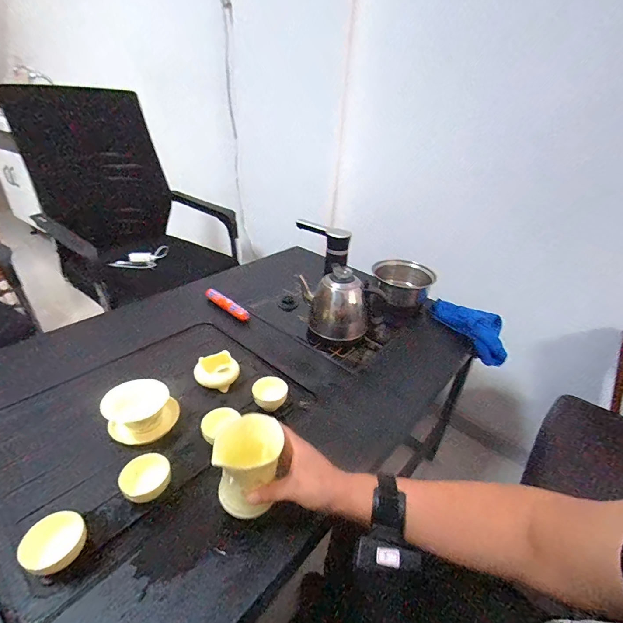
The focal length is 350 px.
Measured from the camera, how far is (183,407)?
614mm

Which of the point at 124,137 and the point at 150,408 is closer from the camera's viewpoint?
the point at 150,408

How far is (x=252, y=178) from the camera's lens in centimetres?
157.2

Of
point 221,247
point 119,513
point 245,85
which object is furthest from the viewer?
point 221,247

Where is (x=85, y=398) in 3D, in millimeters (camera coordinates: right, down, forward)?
(-428, 166, 658)

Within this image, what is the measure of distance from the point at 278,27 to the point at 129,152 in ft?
2.385

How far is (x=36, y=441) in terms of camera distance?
571mm

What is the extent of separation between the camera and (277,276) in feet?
3.636

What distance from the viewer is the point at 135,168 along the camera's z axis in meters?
1.441

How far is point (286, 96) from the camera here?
1402mm

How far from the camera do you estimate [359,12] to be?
101.6 centimetres

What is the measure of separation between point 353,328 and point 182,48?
175.5 cm

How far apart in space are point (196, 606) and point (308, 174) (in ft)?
4.500

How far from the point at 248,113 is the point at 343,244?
0.989 meters

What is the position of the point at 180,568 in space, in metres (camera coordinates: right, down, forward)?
(-0.155, 0.304, 0.403)

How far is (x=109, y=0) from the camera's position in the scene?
1760mm

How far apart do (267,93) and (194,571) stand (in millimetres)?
1558

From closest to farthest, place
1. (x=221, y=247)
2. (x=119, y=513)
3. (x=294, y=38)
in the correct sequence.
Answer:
(x=119, y=513) → (x=294, y=38) → (x=221, y=247)

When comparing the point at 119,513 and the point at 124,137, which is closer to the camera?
the point at 119,513

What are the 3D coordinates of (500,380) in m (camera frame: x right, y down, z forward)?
(0.573, 0.210, 1.048)

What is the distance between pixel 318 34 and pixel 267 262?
775 millimetres

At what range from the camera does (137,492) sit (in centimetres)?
43.9

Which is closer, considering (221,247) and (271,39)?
(271,39)
